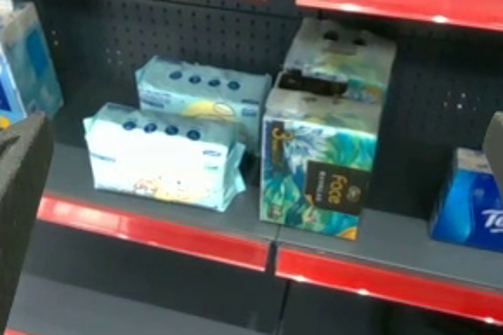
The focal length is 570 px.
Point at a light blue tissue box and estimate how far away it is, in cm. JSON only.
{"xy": [163, 155], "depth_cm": 73.1}
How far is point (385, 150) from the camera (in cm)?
87.5
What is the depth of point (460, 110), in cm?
85.0
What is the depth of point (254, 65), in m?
0.905
